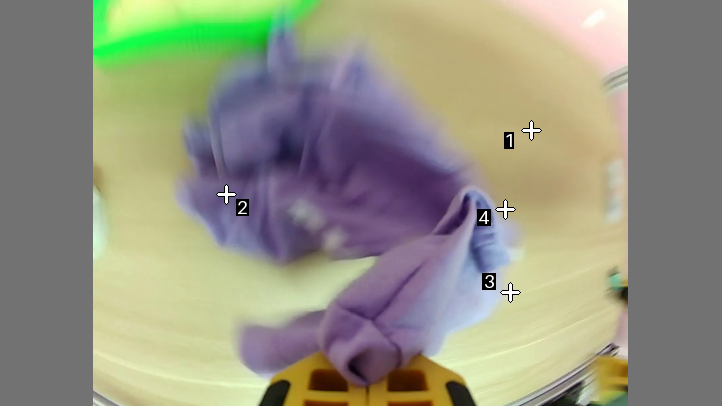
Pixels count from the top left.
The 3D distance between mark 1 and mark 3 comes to 231 mm.
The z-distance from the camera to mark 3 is 312 mm.
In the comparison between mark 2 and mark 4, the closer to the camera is mark 2.
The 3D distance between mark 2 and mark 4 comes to 313 mm.
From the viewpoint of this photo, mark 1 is 344 mm away.
